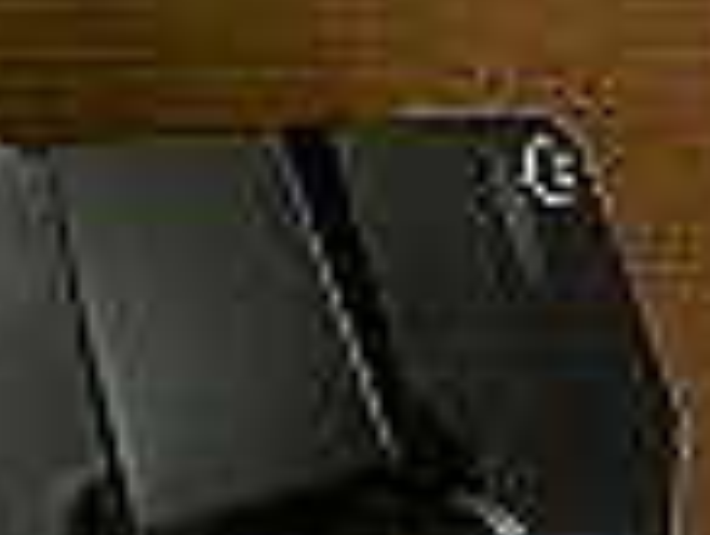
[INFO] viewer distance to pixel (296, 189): 24.3 inches
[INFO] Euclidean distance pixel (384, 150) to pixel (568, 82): 16.7 inches
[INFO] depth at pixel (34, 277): 18.6 inches
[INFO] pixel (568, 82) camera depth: 37.7 inches
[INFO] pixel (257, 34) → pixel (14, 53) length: 9.8 inches
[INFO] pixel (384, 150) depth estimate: 23.9 inches
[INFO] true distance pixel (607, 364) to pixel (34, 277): 16.2 inches
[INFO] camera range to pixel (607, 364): 26.2 inches
